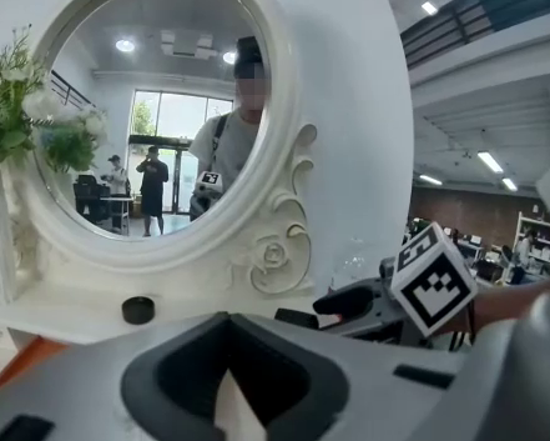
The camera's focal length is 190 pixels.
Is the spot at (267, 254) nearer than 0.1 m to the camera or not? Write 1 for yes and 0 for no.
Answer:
0
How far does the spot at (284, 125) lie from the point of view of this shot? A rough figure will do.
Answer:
29 cm
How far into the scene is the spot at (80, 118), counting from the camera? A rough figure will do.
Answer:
21 cm
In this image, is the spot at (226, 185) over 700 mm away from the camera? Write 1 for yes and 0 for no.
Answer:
0
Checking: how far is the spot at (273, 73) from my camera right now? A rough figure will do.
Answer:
28 cm
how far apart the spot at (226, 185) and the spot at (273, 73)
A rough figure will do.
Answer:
22 cm
